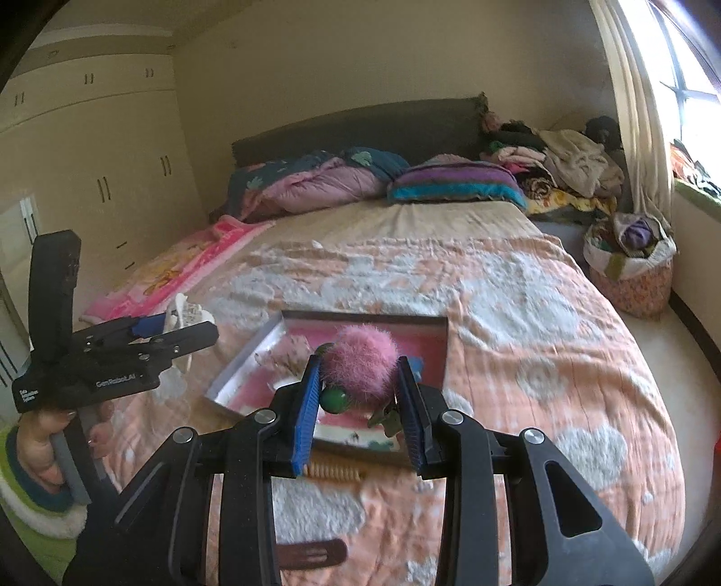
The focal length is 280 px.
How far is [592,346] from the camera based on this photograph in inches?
11.92

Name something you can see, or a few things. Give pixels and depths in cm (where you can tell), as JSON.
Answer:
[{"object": "brown hair clip", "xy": [311, 555]}, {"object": "box", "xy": [244, 361], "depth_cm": 40.9}, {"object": "laundry basket", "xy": [631, 271]}, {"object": "coiled orange hair tie", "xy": [334, 473]}, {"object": "fluffy pink pom-pom hair clip", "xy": [361, 356], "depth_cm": 12.1}]

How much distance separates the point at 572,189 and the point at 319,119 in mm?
1916

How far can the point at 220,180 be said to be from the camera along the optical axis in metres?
2.42

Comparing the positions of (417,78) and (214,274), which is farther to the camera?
(417,78)

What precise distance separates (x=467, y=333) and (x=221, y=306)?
22.15 inches

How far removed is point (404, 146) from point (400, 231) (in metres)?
1.29

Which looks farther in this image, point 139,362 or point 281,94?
point 281,94

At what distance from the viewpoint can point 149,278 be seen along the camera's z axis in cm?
98.0

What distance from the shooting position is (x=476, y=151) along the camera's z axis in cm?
167.2

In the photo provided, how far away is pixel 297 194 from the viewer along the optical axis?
4.404 feet

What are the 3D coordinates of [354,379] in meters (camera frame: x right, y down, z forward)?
(-0.002, 0.035, 0.114)

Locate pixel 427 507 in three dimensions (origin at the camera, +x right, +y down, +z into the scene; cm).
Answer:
(6.7, 20.5, 20.4)

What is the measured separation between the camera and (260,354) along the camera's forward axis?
1.438 feet

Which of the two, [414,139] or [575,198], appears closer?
[575,198]

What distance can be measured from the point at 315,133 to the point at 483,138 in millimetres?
1299

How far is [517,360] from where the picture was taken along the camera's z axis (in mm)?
322

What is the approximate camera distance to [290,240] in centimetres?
91.9
